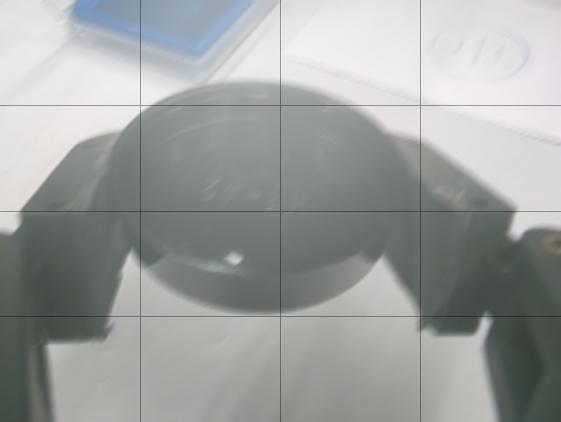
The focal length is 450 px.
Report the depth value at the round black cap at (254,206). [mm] 102 mm
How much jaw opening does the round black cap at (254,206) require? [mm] 58 mm
